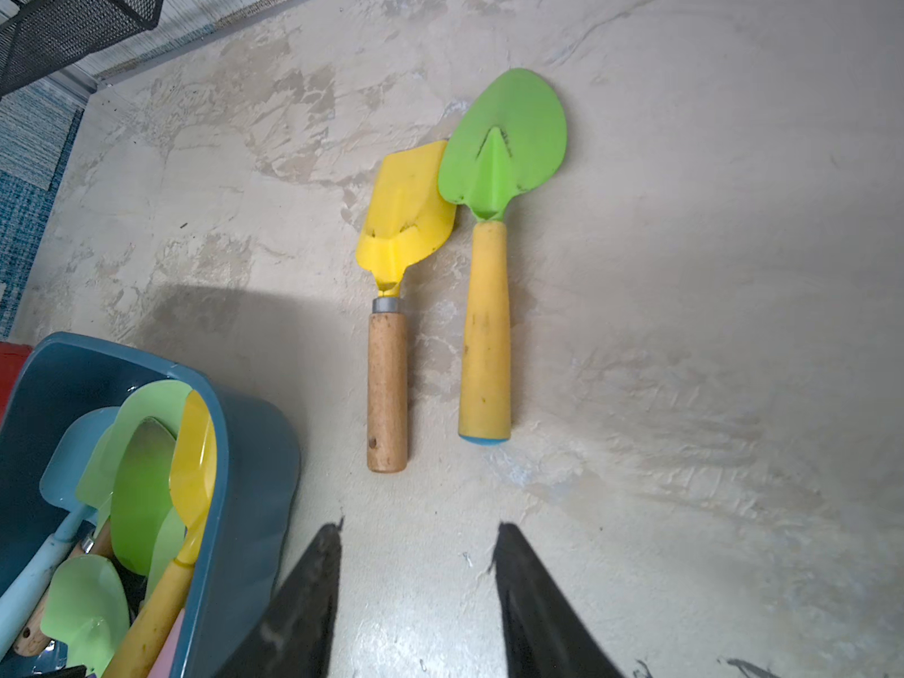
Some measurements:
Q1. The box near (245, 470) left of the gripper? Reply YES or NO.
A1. YES

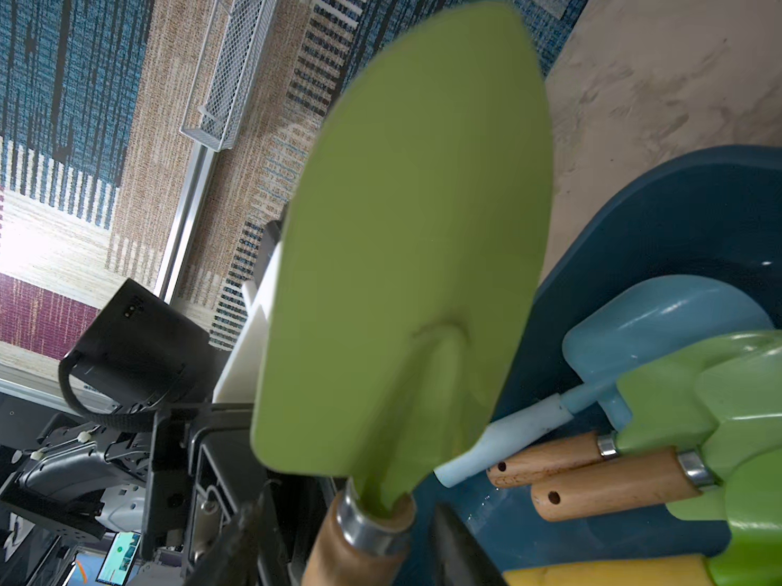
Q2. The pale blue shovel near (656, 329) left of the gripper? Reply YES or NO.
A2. NO

